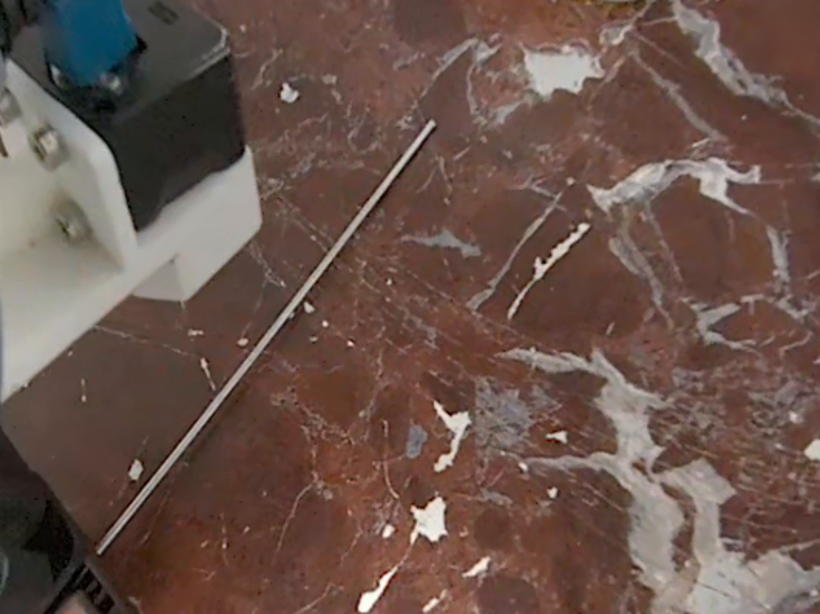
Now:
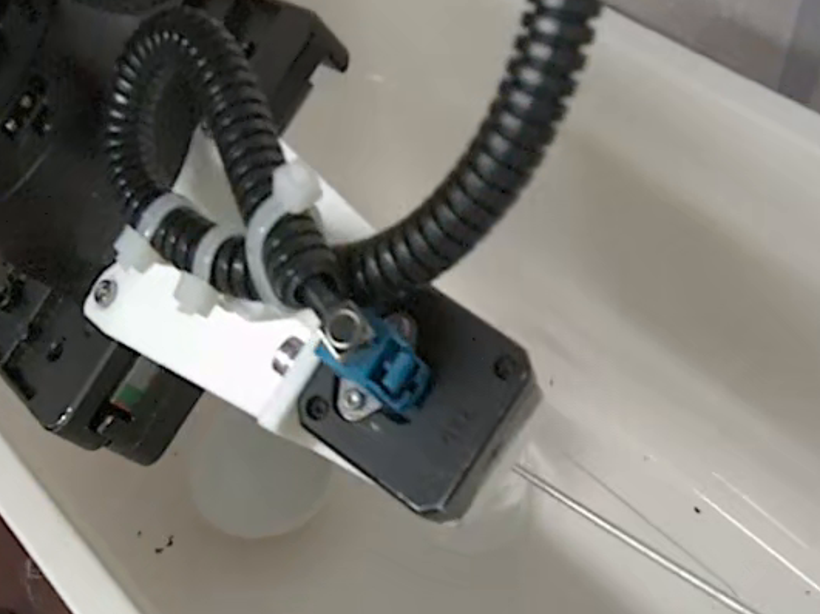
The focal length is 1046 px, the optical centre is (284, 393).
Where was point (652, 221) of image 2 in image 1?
out of view
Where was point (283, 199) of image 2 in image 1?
moved
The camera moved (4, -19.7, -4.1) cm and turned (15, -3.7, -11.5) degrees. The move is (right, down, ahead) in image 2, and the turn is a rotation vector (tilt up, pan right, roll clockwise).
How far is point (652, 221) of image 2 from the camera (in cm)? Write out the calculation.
Same point in image 1: out of view, so can't triangulate
Depth by eye ≈ 35.7 cm
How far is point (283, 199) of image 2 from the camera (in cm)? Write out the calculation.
Same point in image 1: it moved, so can't triangulate
Depth by eye ≈ 16.7 cm
